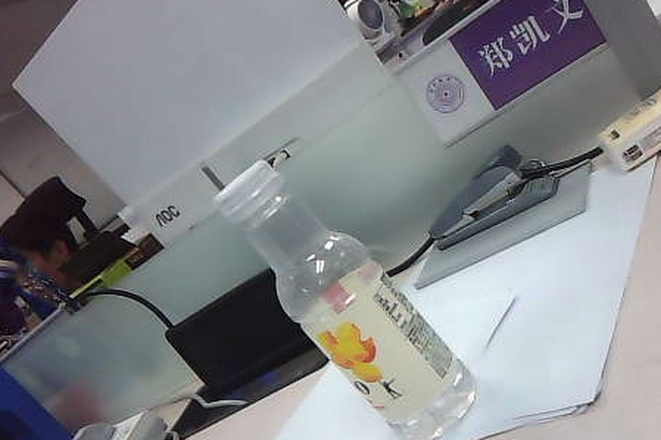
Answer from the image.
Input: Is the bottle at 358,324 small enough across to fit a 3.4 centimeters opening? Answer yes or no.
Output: No
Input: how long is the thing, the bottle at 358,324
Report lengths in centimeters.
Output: In real life, the bottle at 358,324 is about 20.3 centimeters long.
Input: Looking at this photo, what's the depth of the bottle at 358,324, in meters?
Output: The bottle at 358,324 appears at a camera distance of 0.397 meters.
